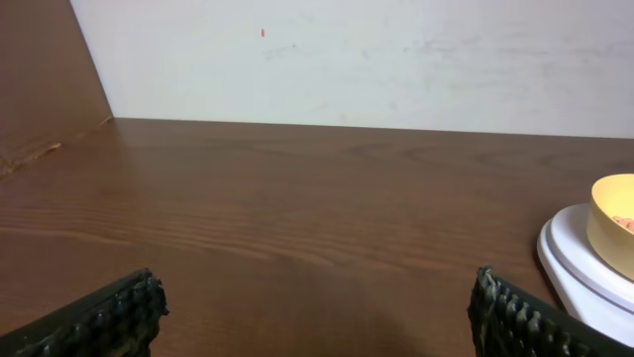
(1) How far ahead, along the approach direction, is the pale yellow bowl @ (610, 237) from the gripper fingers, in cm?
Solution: 13.9 centimeters.
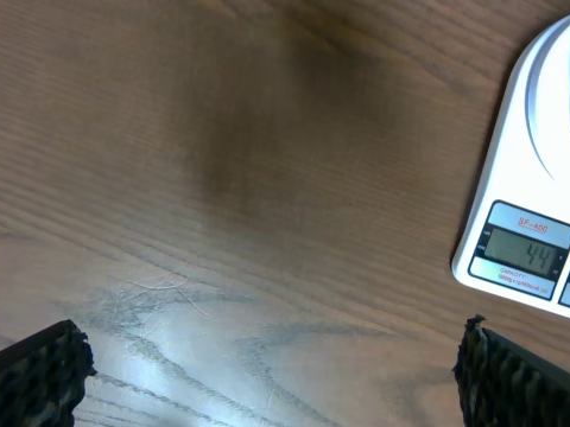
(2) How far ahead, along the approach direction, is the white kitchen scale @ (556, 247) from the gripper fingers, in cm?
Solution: 15.8 centimeters.
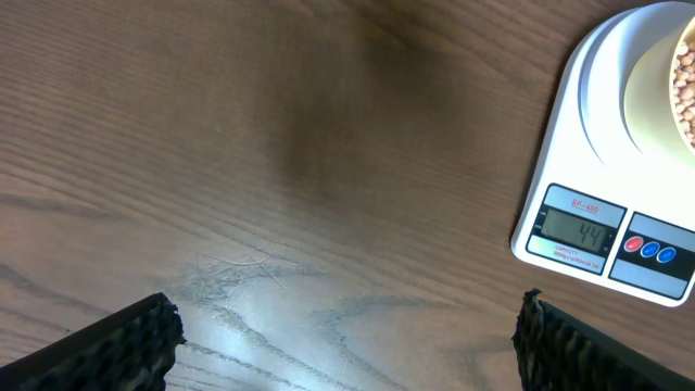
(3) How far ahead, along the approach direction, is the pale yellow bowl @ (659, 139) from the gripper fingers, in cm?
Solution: 15.2 centimeters.
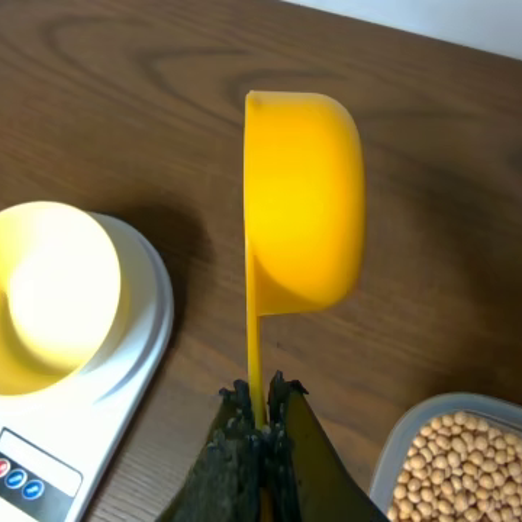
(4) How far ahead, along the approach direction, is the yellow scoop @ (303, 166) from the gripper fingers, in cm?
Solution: 3.4 centimeters.
